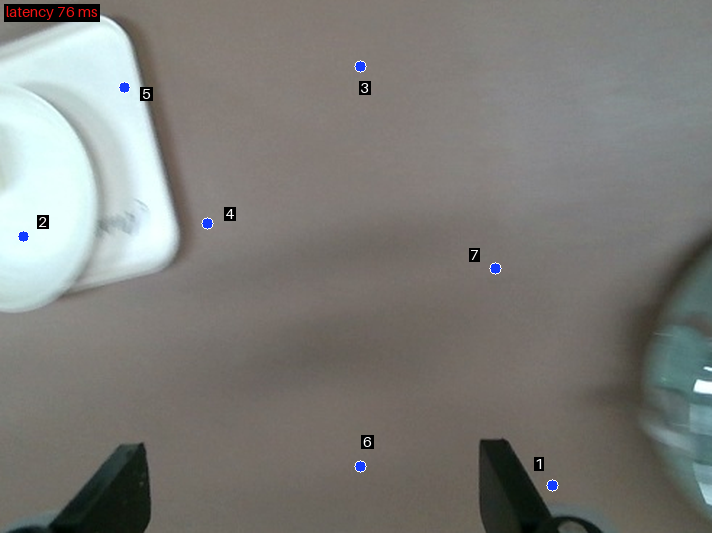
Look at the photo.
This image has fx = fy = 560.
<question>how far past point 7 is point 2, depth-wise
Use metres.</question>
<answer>0.086</answer>
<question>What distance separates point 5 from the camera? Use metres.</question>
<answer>0.468</answer>
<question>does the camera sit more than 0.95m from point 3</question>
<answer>no</answer>
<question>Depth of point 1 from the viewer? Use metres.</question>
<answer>0.440</answer>
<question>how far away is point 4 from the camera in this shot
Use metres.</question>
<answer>0.473</answer>
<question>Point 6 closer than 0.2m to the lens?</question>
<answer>no</answer>
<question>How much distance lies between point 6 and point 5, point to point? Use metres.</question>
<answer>0.378</answer>
